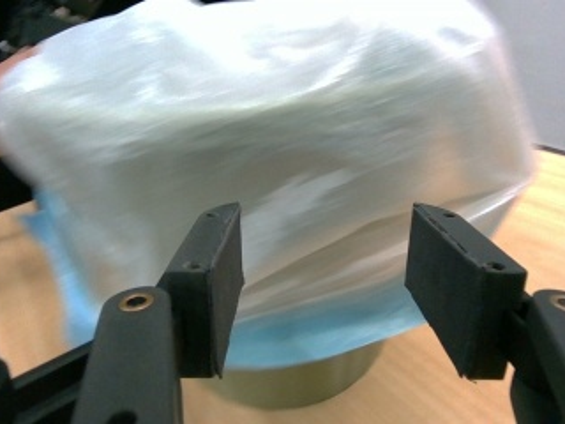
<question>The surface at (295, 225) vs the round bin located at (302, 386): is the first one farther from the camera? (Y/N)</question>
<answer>N</answer>
